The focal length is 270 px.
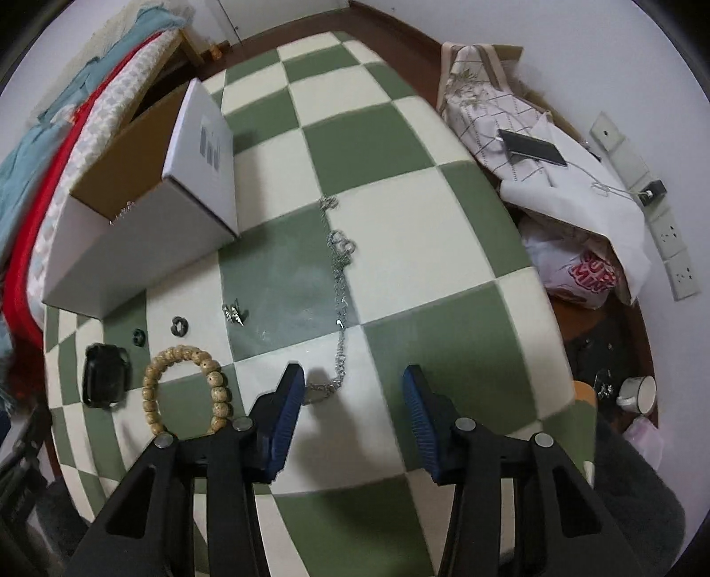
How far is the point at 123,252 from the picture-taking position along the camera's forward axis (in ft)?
0.391

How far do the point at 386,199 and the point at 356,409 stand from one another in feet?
0.380

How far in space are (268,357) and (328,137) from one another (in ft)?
0.501

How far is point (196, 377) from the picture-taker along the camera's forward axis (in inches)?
5.64

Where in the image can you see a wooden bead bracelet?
(187, 386)

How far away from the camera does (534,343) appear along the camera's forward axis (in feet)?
0.392

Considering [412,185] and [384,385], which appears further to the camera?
[412,185]

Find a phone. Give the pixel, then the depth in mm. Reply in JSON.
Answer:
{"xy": [533, 149], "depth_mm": 397}

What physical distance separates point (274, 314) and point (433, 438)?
0.345ft

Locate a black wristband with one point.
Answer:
(104, 375)

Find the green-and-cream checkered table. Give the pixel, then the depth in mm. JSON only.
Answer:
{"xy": [400, 249], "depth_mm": 142}

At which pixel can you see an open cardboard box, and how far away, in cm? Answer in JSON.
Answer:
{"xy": [133, 249], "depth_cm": 12.2}

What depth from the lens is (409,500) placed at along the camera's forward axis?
0.110 meters

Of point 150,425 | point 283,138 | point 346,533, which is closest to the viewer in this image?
point 346,533

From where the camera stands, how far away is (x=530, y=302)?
0.125m

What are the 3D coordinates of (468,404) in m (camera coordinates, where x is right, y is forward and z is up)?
(0.056, 0.119, -0.050)

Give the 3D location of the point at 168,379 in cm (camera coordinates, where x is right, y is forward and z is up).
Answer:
(-12.3, 14.6, -5.2)

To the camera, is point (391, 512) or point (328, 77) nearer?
point (391, 512)

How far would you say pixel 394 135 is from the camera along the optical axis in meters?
0.163

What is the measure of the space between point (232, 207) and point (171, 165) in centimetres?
6.5

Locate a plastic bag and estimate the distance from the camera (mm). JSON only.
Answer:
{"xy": [577, 271], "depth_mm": 387}

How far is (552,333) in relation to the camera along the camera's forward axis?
11.9 cm

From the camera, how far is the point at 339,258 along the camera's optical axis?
0.146 meters
